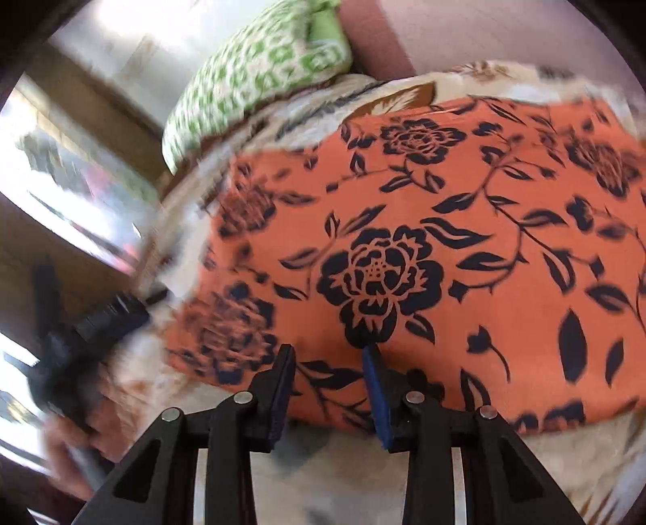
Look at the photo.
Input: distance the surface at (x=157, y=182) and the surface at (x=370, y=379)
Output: They're about 108.3 cm apart.
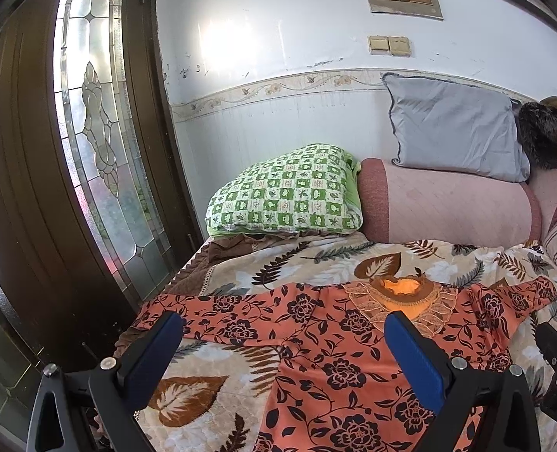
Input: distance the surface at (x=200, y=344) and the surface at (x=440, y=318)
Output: They're about 51.7 cm apart.
